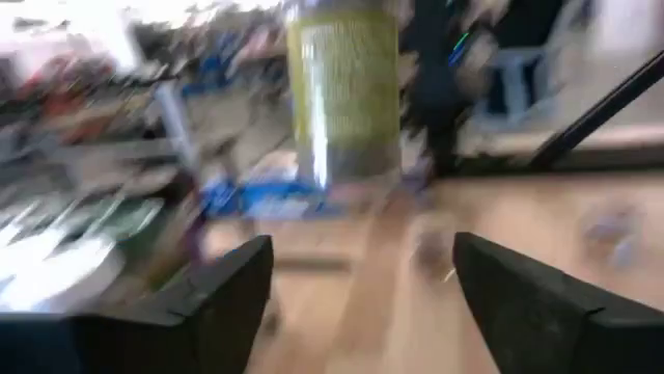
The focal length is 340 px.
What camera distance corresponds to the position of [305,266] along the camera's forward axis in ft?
1.279

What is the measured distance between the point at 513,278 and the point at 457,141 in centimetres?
45.8

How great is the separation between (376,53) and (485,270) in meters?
0.076

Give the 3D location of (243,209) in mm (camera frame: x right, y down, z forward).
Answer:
(-142, 30, 526)

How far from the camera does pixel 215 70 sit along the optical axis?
3.373 meters

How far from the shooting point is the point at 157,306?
61 millimetres

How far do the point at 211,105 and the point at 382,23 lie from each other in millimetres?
3689

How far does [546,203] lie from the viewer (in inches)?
16.52

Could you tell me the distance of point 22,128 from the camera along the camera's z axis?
261.5 centimetres

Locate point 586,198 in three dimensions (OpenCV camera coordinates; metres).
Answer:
(0.312, 0.011, 0.411)

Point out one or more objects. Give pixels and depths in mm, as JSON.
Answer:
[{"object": "held jar", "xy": [344, 94], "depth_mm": 114}]

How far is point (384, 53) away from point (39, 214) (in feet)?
0.926

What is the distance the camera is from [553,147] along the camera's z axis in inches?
18.42

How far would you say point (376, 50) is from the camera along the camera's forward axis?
0.113 metres

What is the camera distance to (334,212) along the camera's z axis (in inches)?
19.50

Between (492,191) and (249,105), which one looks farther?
(249,105)

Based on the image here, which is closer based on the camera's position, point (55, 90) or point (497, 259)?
point (497, 259)

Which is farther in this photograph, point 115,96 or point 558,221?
point 115,96
